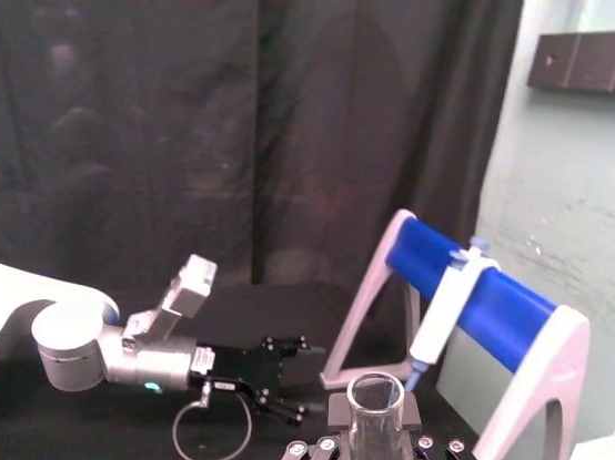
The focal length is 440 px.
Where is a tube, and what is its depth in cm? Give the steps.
Position in the image: (375, 394)
Opposite edges: (349, 434), (400, 434)
Size in pixels = 400 − 349 = 51 px
Physical size ≈ 1.6 cm
Distance = focal length × physical size ÷ size in pixels = 440 × 1.6 ÷ 51 = 13.8 cm
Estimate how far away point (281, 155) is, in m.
0.843
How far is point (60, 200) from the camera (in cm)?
74.4
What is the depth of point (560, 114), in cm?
78.4
